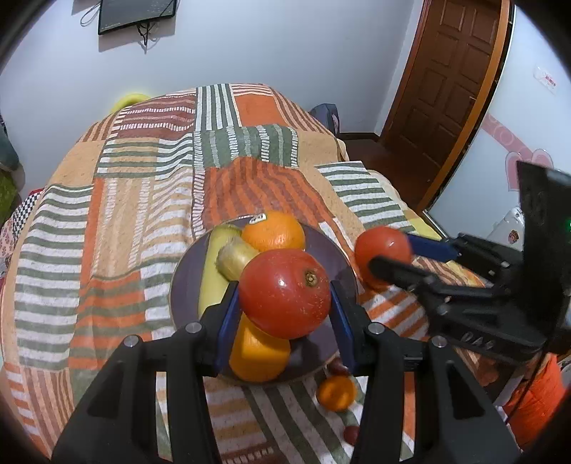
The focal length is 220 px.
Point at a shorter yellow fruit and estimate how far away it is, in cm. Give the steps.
Pixel: (237, 258)
Opposite edges: (221, 274), (246, 242)
Span in pixels = √((246 − 221)² + (274 − 242)²) = 41 px
Physical span ≈ 3.6 cm
Depth = focal length × physical span / span in pixels = 220 × 3.6 / 41 = 19.3 cm
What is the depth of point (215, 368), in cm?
6.3
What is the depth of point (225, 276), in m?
0.197
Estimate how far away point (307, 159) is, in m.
0.455
